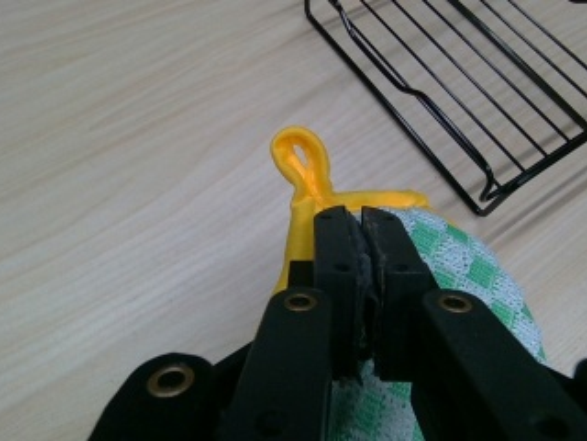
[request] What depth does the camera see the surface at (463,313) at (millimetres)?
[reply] About 68 mm from the camera.
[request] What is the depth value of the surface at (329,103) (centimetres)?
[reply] I'd say 26.7 cm.
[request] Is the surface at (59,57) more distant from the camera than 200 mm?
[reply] Yes.
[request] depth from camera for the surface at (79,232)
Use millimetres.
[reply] Approximately 238 mm.
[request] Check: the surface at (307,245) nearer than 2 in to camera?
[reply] No.
